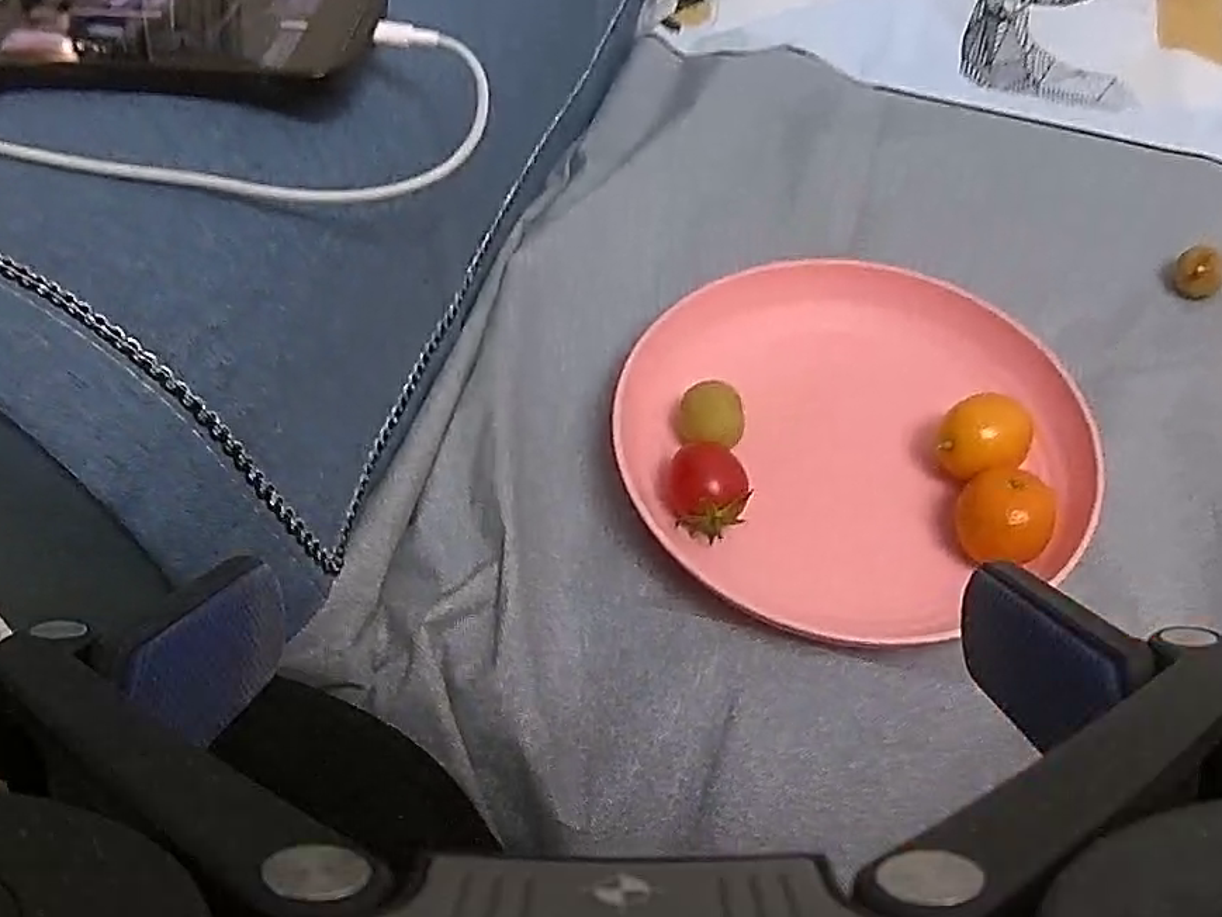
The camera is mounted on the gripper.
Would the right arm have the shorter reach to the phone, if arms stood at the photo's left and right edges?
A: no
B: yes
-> A
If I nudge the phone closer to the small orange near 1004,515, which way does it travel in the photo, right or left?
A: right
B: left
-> A
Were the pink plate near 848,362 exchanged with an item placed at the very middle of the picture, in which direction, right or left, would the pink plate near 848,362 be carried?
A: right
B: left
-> B
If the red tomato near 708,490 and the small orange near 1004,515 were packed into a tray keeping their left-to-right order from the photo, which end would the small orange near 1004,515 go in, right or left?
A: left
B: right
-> B
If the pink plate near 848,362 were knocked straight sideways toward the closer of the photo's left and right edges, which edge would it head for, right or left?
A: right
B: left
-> A
